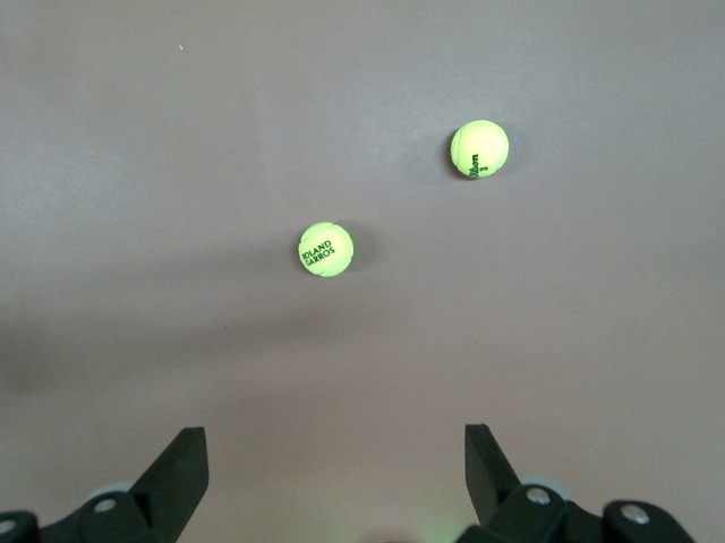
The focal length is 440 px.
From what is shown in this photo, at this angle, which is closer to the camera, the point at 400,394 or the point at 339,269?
the point at 339,269

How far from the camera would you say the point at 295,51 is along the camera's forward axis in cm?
53.7

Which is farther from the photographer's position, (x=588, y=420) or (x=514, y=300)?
(x=588, y=420)

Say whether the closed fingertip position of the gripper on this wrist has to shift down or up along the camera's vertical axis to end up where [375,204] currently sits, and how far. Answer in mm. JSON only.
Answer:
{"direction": "up", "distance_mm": 151}

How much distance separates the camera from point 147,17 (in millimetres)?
527

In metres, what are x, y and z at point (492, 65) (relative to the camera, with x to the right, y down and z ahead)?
(0.158, -0.259, 0.541)

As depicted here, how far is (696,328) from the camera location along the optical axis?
0.61 meters

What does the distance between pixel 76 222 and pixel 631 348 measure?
2.582 ft

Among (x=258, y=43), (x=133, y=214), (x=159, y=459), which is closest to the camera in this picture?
(x=159, y=459)

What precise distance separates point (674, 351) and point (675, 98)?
1.130 feet

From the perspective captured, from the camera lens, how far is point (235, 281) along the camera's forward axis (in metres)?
0.60

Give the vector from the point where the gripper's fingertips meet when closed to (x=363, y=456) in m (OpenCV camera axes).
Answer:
(0.008, 0.216, 0.492)

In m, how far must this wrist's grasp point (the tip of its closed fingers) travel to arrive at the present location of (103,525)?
0.08

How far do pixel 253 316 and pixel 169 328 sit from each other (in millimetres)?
120

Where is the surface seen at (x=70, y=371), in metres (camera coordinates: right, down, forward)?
(-0.424, 0.142, 0.625)

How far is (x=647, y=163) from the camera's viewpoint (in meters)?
0.57

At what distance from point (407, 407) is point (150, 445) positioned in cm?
38.8

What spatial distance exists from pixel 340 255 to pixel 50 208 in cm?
39.5

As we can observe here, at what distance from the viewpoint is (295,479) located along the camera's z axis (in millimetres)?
664

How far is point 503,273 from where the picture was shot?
1.962 feet

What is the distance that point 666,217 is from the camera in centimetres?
58.2

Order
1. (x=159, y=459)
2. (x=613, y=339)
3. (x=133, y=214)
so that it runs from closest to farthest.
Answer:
(x=159, y=459) → (x=133, y=214) → (x=613, y=339)

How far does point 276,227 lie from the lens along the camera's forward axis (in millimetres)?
584

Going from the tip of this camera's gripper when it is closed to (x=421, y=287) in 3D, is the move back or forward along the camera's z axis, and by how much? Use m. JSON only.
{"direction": "forward", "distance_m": 0.439}

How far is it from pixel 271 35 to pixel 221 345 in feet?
1.35

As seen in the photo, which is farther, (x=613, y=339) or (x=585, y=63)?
(x=613, y=339)

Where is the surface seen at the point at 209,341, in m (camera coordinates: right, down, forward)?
(-0.220, 0.096, 0.616)
